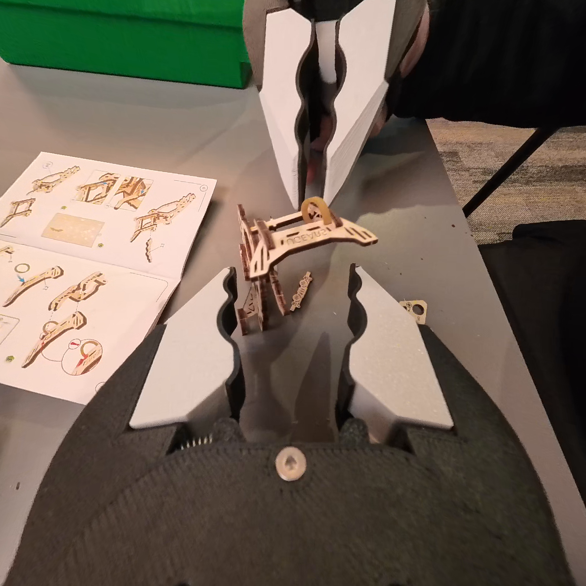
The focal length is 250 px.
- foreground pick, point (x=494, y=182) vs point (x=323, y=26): point (x=323, y=26)
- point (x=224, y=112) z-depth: 253 mm
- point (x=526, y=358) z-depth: 169 mm
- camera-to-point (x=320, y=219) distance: 128 mm
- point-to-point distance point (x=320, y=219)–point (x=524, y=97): 234 mm
